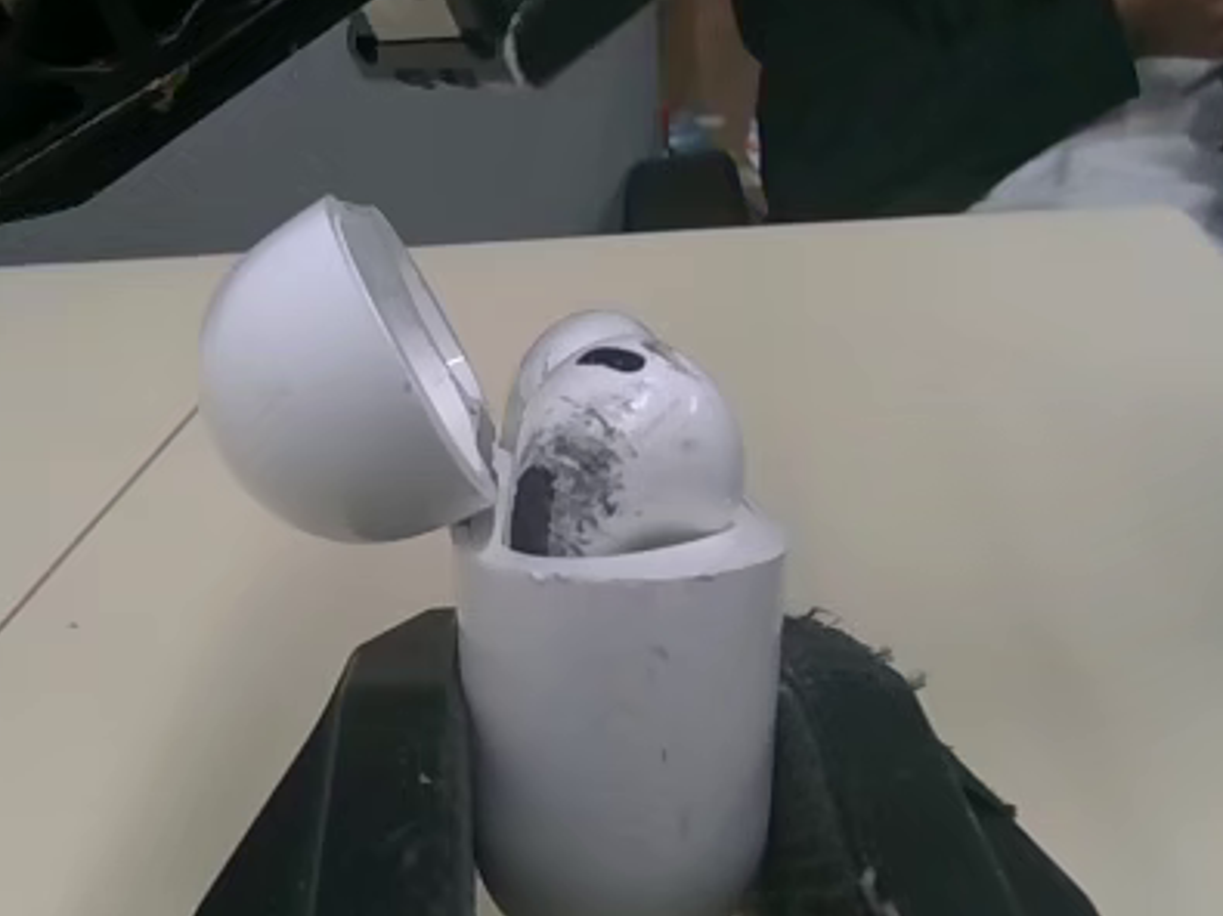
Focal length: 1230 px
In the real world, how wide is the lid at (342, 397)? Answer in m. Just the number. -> 0.017
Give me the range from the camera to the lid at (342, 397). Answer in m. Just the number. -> 0.072
